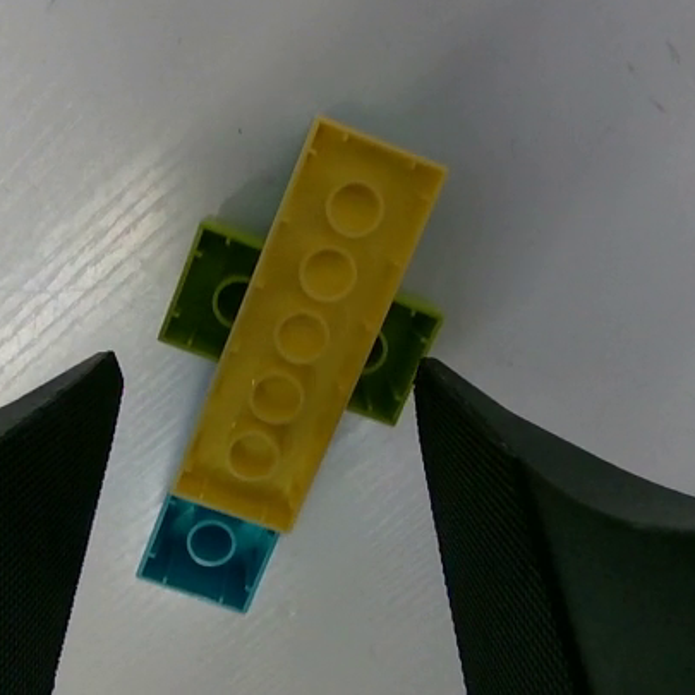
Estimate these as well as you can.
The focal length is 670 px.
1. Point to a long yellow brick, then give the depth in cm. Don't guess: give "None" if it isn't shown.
(309,323), 14 centimetres
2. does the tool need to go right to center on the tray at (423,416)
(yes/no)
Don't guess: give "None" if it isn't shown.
None
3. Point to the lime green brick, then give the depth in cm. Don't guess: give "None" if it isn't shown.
(203,294), 16 centimetres
